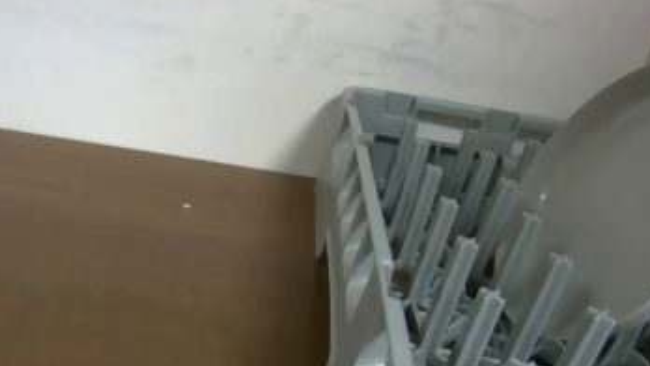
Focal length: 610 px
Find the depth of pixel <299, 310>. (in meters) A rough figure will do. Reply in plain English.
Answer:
Seen from the camera, pixel <299, 310> lies at a depth of 0.42 meters.
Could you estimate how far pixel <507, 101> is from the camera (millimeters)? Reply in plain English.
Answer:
In this image, the depth of pixel <507, 101> is roughly 606 millimeters.
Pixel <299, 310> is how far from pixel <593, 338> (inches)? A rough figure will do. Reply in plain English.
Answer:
The estimated distance from pixel <299, 310> to pixel <593, 338> is 7 inches.
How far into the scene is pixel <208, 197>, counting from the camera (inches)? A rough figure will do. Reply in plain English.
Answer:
Relative to the camera, pixel <208, 197> sits at a depth of 21 inches.
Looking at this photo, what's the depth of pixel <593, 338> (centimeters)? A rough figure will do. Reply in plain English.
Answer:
From the viewpoint of this photo, pixel <593, 338> is 30 centimeters away.
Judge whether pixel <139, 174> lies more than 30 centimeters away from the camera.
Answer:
Yes
